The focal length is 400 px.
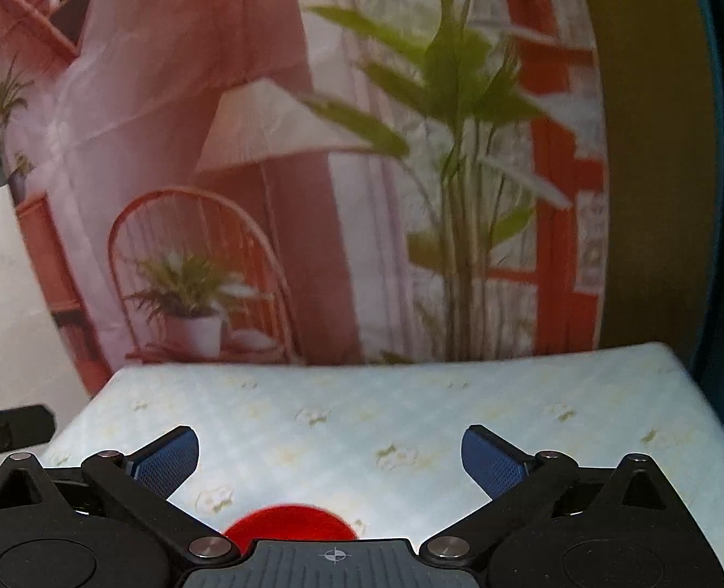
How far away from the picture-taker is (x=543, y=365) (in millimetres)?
533

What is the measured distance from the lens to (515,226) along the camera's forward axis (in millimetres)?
531

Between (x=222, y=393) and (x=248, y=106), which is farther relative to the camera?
(x=222, y=393)

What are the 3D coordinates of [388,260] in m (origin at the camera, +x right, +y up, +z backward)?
(0.039, 0.049, -0.604)

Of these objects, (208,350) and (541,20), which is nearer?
(541,20)

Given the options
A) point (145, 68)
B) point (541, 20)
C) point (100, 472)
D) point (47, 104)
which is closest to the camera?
point (100, 472)

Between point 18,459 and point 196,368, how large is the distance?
2.127 feet

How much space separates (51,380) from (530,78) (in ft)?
4.530

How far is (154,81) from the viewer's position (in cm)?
54.8

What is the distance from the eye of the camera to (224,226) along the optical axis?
0.638 metres

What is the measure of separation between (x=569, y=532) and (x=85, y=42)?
0.905m

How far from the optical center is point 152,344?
0.798 meters

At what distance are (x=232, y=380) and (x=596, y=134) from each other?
2.148 ft

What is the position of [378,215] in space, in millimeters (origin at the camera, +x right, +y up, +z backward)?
(24, 113, -578)

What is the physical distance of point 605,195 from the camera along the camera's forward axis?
47.6 cm

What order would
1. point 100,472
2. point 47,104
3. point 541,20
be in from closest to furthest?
point 100,472 < point 541,20 < point 47,104

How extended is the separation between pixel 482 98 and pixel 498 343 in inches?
14.16

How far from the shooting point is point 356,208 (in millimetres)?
580

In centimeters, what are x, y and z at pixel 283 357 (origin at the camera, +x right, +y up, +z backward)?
(-14.4, -11.7, -72.9)

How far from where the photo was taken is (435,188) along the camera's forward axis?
0.540 metres

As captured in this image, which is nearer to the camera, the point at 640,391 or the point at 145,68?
the point at 640,391

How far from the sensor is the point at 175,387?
61.5 centimetres

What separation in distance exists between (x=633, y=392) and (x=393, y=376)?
0.340 meters
